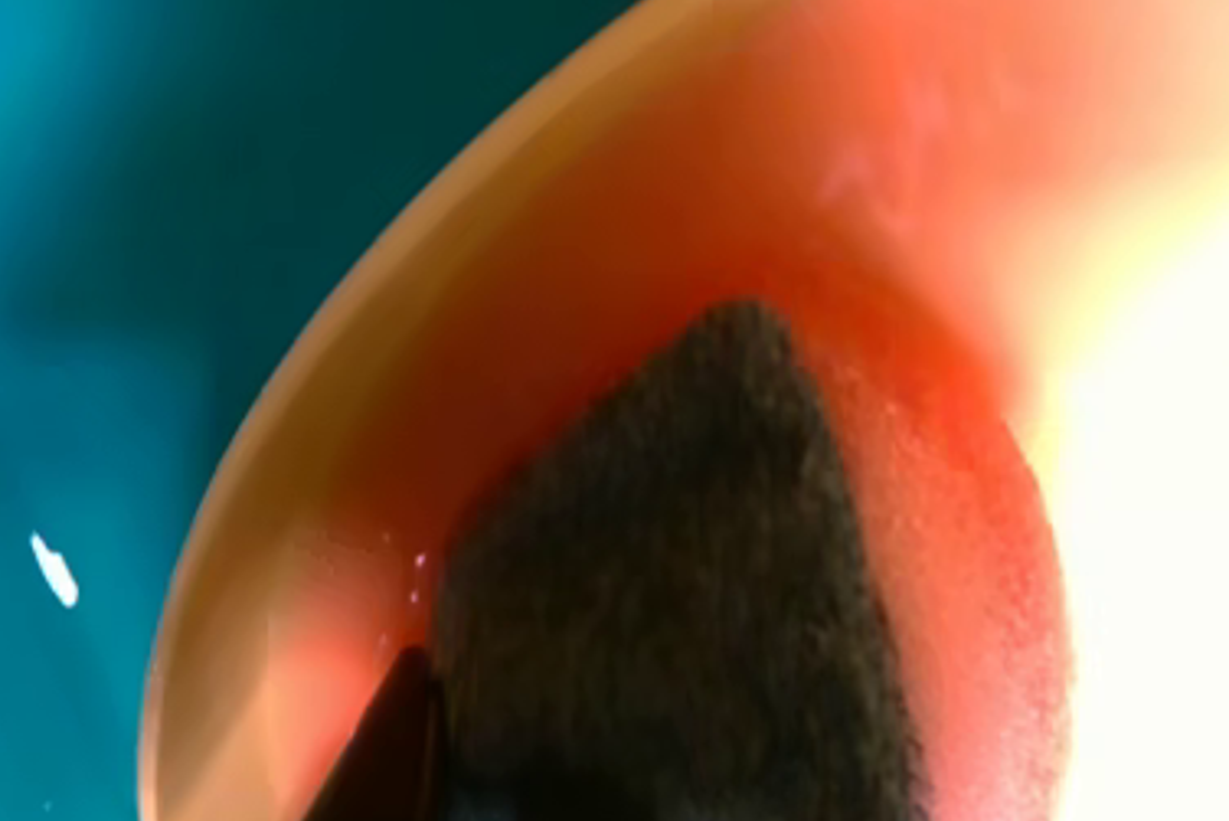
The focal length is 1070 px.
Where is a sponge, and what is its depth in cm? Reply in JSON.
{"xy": [661, 636], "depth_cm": 7.4}
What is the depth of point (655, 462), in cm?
8.0
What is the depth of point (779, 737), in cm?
7.1
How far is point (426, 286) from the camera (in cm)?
8.2
